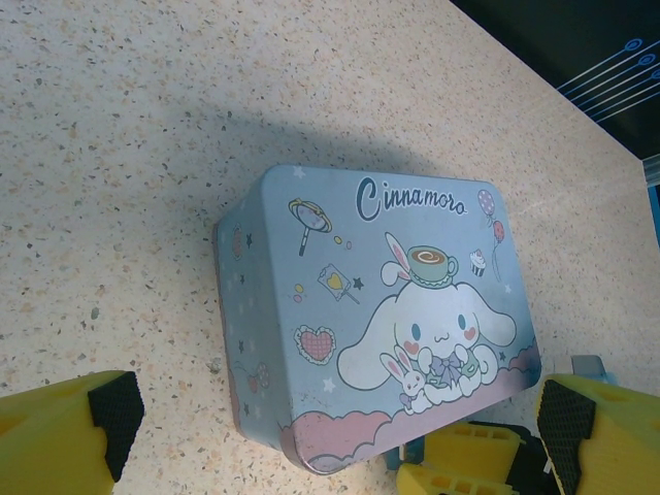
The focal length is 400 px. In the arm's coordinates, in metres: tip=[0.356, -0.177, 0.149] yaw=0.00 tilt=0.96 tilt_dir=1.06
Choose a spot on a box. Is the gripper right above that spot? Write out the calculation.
Box: pixel (376, 320)
Spot straight below the gripper: (179, 386)
Error right in the picture ≈ 0.065 m
Error up in the picture ≈ 0.029 m
Picture right, in the arm's axes = (cos(yaw), sin(yaw)) = (cos(0.00), sin(0.00)) = (1.000, 0.000)
Picture up, in the arm's axes = (-sin(yaw), cos(yaw)) = (0.000, 1.000)
Move = error right × picture right + error up × picture up = 0.065 × (1.000, 0.000) + 0.029 × (0.000, 1.000) = (0.065, 0.029) m
Goal = tip + move = (0.356, -0.177) + (0.065, 0.029) = (0.421, -0.148) m
Length of the move = √(0.065² + 0.029²) = 0.071 m
Lined up (within 0.02 m)? 0.071 ≥ 0.02, so no
